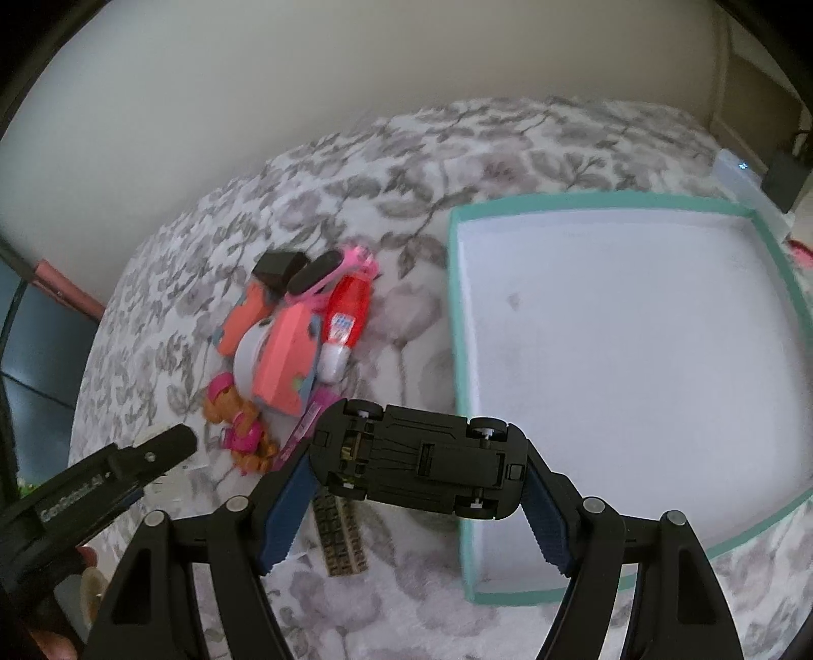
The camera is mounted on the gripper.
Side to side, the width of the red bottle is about 0.025 m.
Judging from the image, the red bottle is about 0.076 m long.
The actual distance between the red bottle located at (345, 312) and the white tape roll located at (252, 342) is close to 0.064 m.
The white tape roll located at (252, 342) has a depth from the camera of 0.183 m.
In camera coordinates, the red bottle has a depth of 0.199 m.
